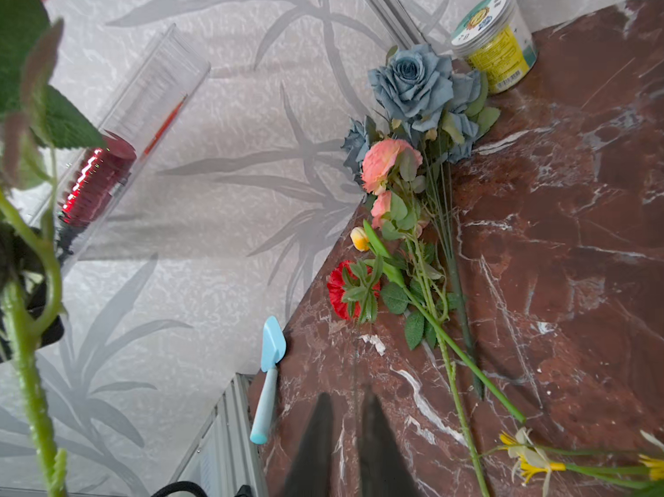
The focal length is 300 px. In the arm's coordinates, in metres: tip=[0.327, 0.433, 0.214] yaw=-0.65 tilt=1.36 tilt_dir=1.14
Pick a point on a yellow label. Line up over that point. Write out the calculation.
Yellow label: at (496, 45)
Where the gripper would land: (553, 482)
Gap right in the picture ~ 0.138 m, ignoring height (the point only appears left of the landing spot because of the viewpoint)
Gap up in the picture ~ 0.397 m
Picture right, in the arm's axes = (cos(yaw), sin(yaw)) = (cos(-0.65), sin(-0.65)) = (0.796, -0.605)
Picture up, in the arm's axes = (-sin(yaw), cos(yaw)) = (0.605, 0.796)
Move = gap right * picture right + gap up * picture up = 0.138 * (0.796, -0.605) + 0.397 * (0.605, 0.796) = (0.350, 0.233) m
New position = tip + move = (0.327, 0.433) + (0.350, 0.233) = (0.677, 0.666) m
Distance to move = sqrt(0.350**2 + 0.233**2) = 0.420 m
Lined up to begin with (within 0.02 m)? 0.420 >= 0.02, so no
